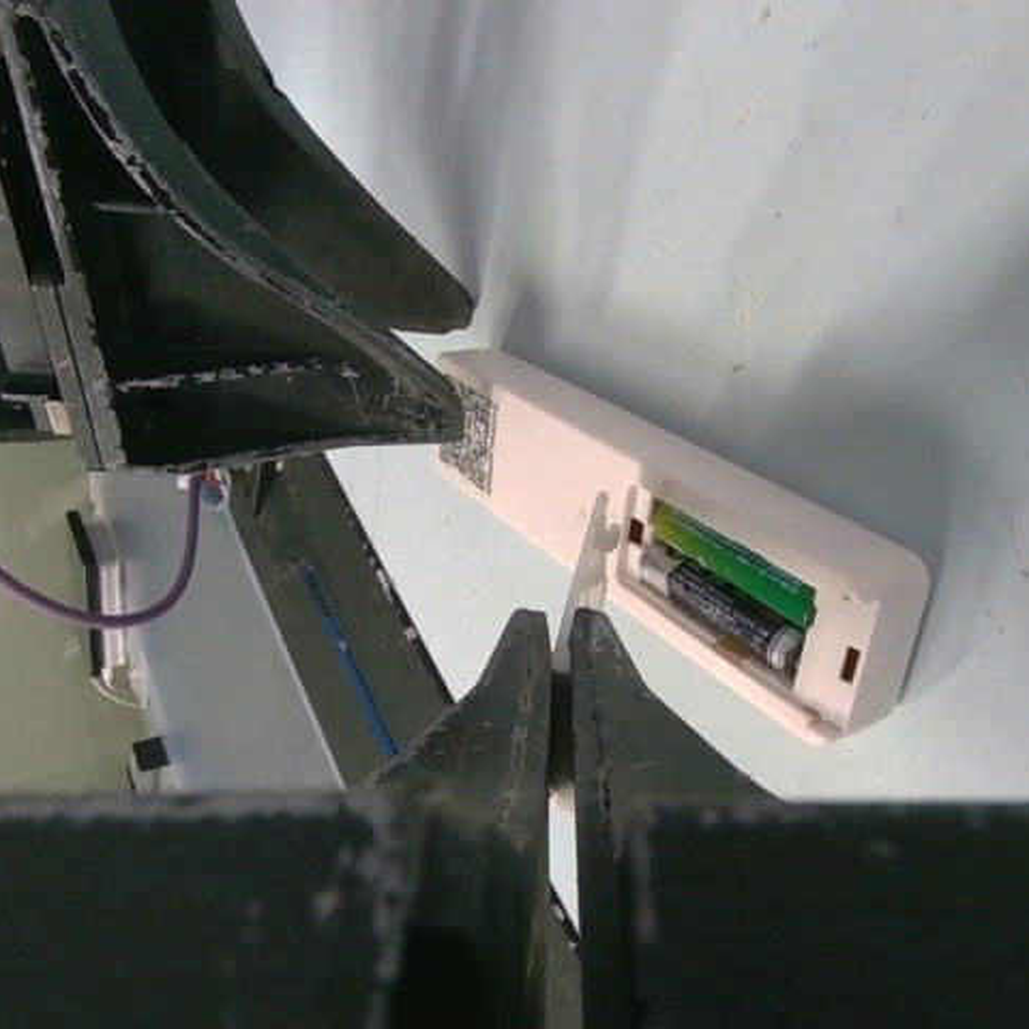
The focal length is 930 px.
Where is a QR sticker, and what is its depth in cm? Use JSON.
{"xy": [470, 451], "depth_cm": 24.7}
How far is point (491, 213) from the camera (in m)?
0.260
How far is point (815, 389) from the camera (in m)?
0.178
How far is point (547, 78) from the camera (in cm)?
23.0
